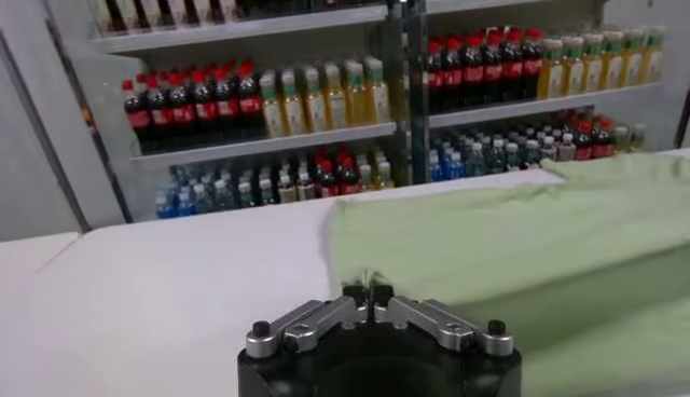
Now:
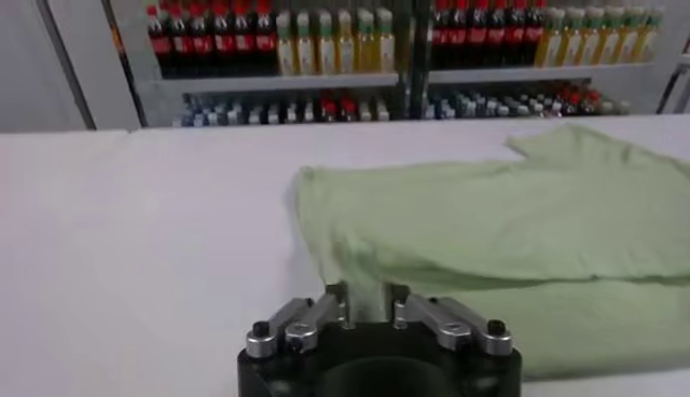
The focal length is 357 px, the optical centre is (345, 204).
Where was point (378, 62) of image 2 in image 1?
[373, 112]
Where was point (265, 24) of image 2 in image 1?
[248, 86]
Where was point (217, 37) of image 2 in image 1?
[198, 105]
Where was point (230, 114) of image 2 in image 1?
[217, 184]
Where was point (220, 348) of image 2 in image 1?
out of view
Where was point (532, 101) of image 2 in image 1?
[539, 135]
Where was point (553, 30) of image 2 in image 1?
[553, 61]
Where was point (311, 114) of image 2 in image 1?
[305, 174]
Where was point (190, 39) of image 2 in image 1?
[169, 110]
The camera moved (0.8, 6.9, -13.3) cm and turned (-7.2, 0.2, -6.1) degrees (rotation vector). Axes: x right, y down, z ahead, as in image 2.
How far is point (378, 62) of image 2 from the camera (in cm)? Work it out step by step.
Match in image 1: (373, 112)
Lens distortion: small
Without the rotation = (373, 112) rotated by (7.2, -0.2, 6.1) degrees = (385, 66)
Shift in x = 385 - 378 = 7 px, too small to triangulate
Depth by eye ≈ 129.8 cm
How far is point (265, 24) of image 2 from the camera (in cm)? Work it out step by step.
Match in image 1: (248, 86)
Lens distortion: small
Without the rotation = (248, 86) rotated by (7.2, -0.2, 6.1) degrees = (258, 23)
Shift in x = 258 - 265 = -7 px, too small to triangulate
Depth by eye ≈ 121.7 cm
